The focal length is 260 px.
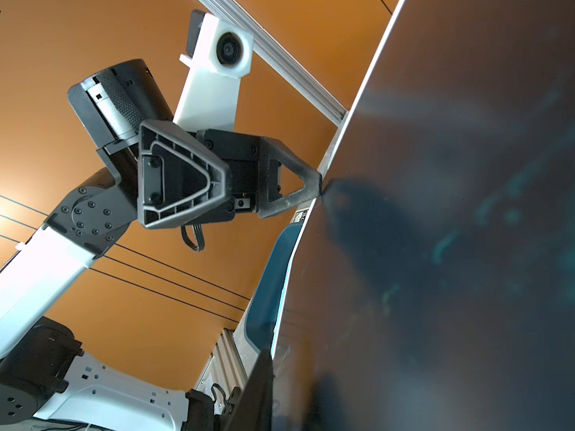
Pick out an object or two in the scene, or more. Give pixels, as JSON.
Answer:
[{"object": "dark screen", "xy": [493, 226]}]

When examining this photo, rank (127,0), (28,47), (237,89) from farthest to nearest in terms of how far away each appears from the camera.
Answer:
(127,0) → (28,47) → (237,89)

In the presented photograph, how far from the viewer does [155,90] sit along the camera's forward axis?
24.4 cm

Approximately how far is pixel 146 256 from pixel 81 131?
30.7 cm

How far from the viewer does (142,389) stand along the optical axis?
1.362 feet

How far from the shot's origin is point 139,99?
9.17 inches

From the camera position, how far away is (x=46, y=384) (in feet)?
1.07

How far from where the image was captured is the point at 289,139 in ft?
2.67

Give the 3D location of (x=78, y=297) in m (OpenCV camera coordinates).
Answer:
(-0.508, 0.185, 0.647)

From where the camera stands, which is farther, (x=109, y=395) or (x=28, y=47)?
(x=28, y=47)

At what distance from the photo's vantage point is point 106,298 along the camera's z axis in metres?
0.67

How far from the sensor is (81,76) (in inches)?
23.02

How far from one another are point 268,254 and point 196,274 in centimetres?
21.5

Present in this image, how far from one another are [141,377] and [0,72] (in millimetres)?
734

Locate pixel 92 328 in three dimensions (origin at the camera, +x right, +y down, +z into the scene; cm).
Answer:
(-49.0, 26.5, 66.9)

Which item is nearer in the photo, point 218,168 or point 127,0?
point 218,168

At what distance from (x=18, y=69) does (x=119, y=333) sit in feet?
1.96

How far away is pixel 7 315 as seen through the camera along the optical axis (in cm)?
27.8
